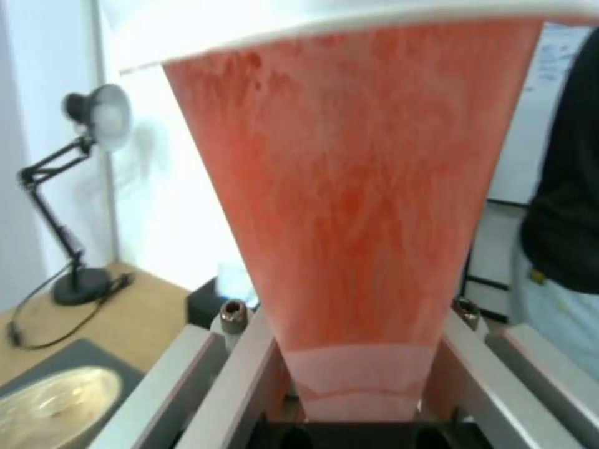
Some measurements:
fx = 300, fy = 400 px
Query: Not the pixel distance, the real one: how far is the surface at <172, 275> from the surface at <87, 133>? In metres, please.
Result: about 0.381 m
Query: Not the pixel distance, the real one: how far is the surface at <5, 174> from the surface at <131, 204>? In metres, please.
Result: about 0.462 m
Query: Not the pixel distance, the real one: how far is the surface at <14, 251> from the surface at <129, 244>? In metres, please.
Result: about 0.452 m
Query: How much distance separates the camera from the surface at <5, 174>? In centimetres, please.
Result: about 102.4 cm
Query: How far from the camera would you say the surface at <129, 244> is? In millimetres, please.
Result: about 1028 mm
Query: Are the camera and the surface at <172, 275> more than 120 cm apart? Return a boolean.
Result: false
